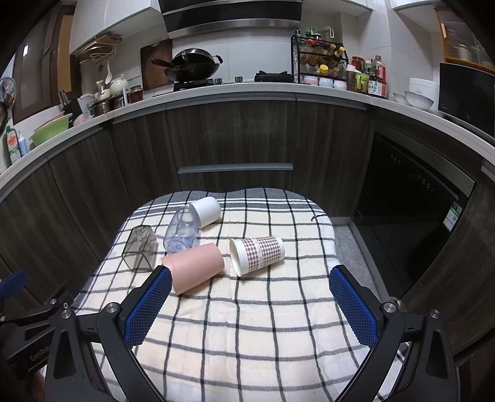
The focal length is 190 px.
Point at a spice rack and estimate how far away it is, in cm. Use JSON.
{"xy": [318, 62], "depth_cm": 87.1}
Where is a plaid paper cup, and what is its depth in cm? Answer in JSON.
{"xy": [258, 253], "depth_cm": 32.6}
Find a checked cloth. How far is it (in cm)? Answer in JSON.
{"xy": [247, 324], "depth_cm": 26.8}
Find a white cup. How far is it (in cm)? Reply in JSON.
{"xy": [206, 209], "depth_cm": 43.6}
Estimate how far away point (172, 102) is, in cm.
69.8
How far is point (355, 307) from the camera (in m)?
0.073
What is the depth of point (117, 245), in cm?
41.1
